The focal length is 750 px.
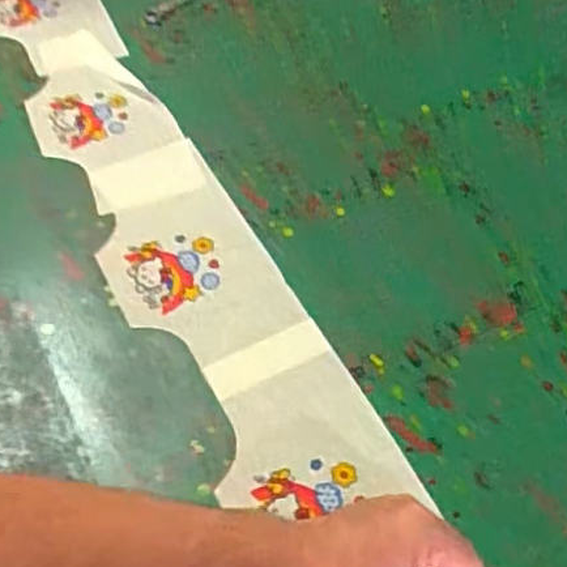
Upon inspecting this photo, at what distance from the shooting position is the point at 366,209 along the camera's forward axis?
0.74 metres

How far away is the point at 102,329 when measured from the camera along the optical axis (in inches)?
25.41

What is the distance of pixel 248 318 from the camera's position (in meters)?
0.65

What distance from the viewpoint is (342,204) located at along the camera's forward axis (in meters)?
0.73

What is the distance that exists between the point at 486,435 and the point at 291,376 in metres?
0.17

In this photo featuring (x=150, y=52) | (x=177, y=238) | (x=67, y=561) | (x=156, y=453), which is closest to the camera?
(x=67, y=561)

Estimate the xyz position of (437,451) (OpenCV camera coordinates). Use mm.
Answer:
(121, 132, 591)

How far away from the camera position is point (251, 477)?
573mm

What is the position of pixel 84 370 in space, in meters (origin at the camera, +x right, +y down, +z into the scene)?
(-0.159, 0.069, 0.622)

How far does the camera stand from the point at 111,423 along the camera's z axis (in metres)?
0.59

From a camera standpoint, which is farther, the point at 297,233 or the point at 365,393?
the point at 297,233

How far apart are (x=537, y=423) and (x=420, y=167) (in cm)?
28.3

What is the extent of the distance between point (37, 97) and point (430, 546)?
1.966ft

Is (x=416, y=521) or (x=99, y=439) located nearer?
(x=416, y=521)

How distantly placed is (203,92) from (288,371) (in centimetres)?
38.9

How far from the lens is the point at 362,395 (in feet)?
1.99

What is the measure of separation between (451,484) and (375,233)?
0.24m

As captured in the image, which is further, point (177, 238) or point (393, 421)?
point (177, 238)

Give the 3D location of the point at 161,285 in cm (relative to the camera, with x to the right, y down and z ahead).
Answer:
(-10.7, 0.1, 67.4)

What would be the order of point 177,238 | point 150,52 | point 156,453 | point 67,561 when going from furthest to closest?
point 150,52 → point 177,238 → point 156,453 → point 67,561

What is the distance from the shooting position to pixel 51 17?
87.9 cm

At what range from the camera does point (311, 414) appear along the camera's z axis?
23.45 inches

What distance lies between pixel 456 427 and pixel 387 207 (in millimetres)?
236
